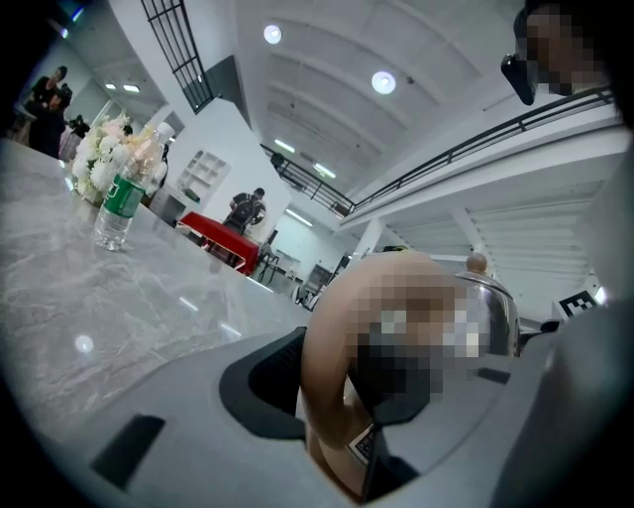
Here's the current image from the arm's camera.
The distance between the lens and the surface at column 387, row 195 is 278.2 centimeters.
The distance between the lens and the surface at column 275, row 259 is 380.6 centimeters.
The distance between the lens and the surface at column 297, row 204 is 515.2 centimeters.
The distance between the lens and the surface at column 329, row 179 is 833.2 centimeters.
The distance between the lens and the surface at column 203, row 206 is 295.6 centimeters.
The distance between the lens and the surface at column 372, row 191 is 630.3 centimeters.
